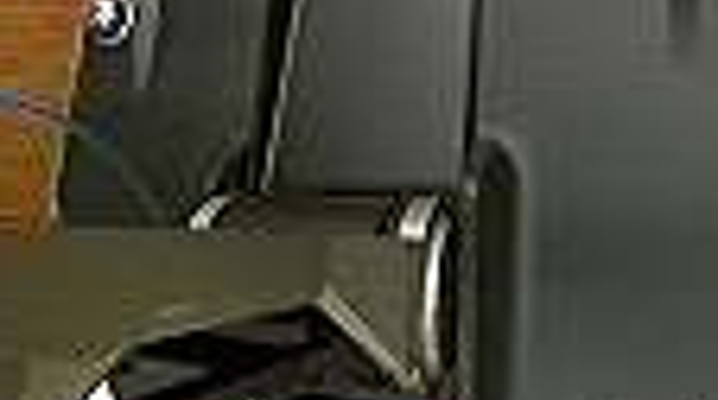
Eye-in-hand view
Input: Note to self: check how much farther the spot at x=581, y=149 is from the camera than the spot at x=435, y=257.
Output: 59mm
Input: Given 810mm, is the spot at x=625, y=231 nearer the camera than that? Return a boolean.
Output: true
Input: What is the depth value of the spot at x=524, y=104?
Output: 407mm
